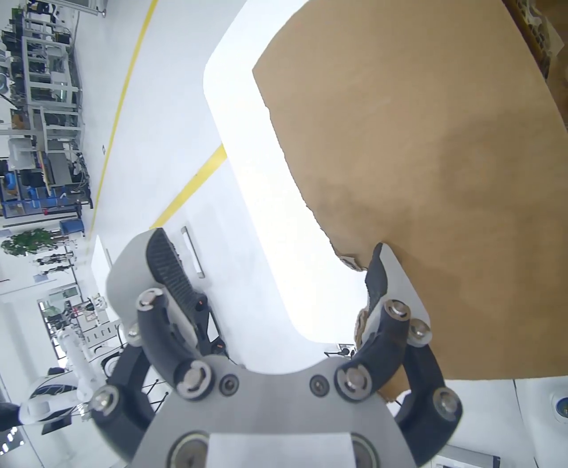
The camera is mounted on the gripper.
**Of the spot at pixel (x=201, y=182) and the spot at pixel (x=146, y=224), is the latter farther from the camera?**
Yes.

**Which of the two, the spot at pixel (x=234, y=211) or the spot at pixel (x=284, y=229), is further from the camera?**
The spot at pixel (x=234, y=211).

**Looking at this photo, is the spot at pixel (x=195, y=253) or the spot at pixel (x=189, y=37) farther from where the picture was taken?**
The spot at pixel (x=195, y=253).

**So how far away from us is the spot at pixel (x=162, y=170) in this picture (metres)?**
Around 1.91 m.

